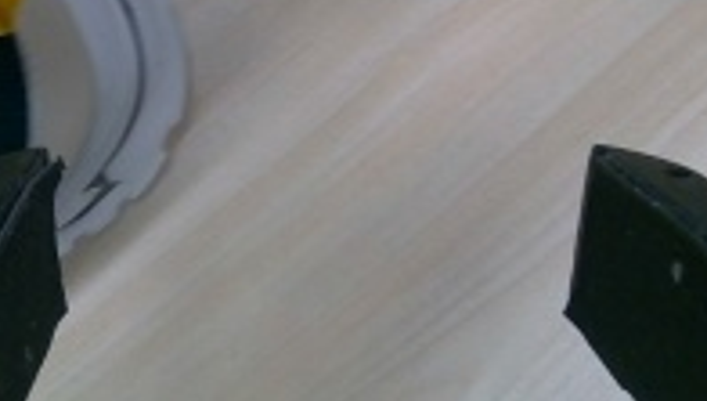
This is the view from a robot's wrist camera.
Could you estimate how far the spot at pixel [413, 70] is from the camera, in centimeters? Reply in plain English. Measured from the camera, the spot at pixel [413, 70] is 21.1 centimeters away.
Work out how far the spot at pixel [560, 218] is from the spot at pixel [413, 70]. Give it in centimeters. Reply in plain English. The actual distance between the spot at pixel [560, 218] and the spot at pixel [413, 70] is close to 5.7 centimeters.
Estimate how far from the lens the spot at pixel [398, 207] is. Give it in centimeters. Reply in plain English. The spot at pixel [398, 207] has a depth from the camera of 21.2 centimeters.
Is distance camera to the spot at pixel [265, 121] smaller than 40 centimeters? yep
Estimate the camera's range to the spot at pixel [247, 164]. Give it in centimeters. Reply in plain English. Measured from the camera, the spot at pixel [247, 164] is 20.3 centimeters away.
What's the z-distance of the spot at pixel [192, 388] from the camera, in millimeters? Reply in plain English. Measured from the camera, the spot at pixel [192, 388] is 204 millimeters away.
